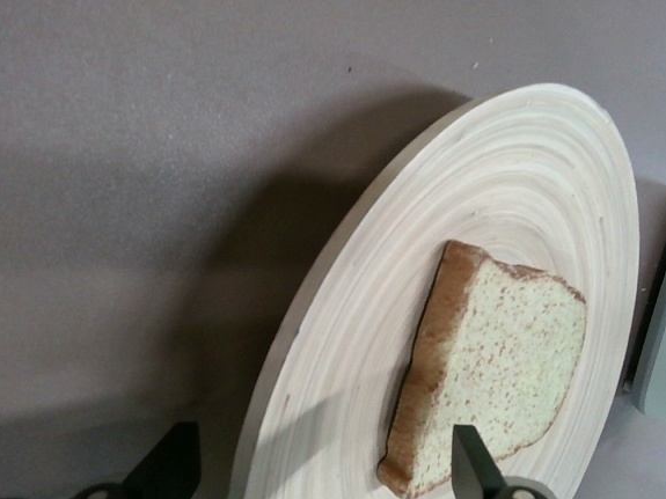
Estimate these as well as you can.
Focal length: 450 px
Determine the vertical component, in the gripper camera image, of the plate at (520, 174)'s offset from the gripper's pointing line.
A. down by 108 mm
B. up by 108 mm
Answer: B.
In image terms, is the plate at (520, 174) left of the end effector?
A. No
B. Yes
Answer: A.
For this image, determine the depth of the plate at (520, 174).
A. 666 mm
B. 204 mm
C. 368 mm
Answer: B.
